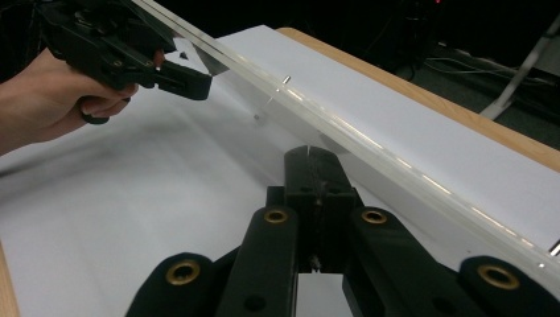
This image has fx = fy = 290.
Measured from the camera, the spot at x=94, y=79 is 0.7 feet away.
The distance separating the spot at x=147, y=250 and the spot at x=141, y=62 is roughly 0.5 feet.
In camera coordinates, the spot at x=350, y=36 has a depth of 4.9 feet.
